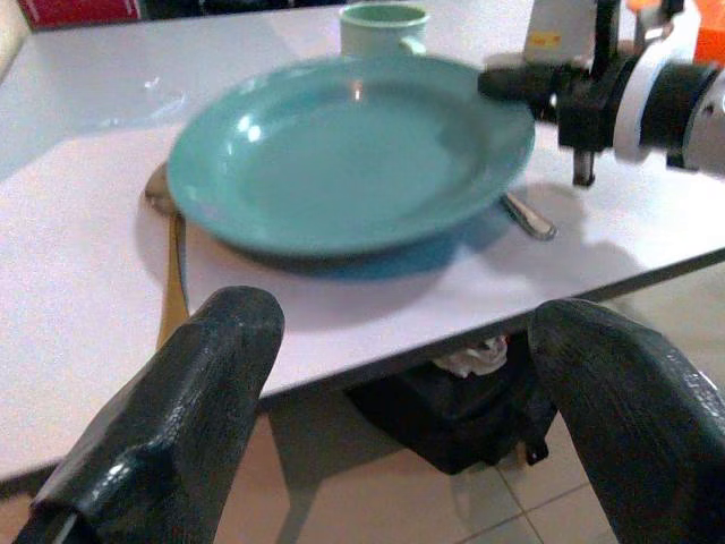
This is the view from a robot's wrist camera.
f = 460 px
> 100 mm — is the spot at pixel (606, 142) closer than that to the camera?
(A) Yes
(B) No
B
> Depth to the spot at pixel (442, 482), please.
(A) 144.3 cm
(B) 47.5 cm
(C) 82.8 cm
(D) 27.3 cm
C
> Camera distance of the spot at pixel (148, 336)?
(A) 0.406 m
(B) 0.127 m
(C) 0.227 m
C
